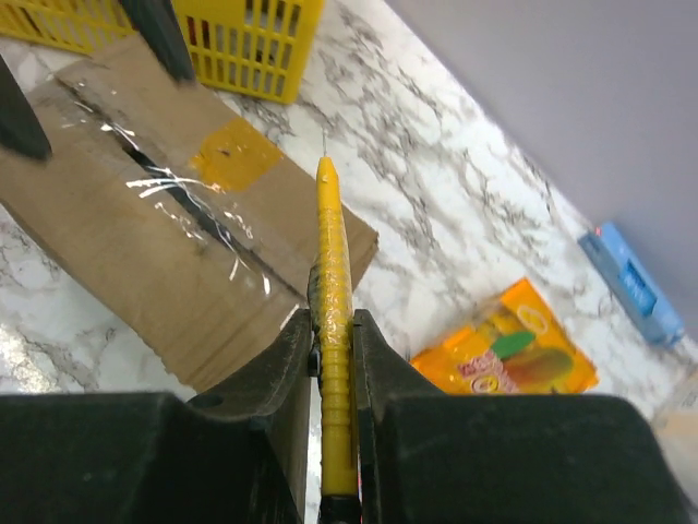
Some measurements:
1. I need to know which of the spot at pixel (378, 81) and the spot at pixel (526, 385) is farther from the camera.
The spot at pixel (378, 81).
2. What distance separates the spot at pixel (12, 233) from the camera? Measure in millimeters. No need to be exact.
425 millimetres.
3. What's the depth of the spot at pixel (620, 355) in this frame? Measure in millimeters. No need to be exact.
537 millimetres.
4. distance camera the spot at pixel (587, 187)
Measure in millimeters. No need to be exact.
591 millimetres.
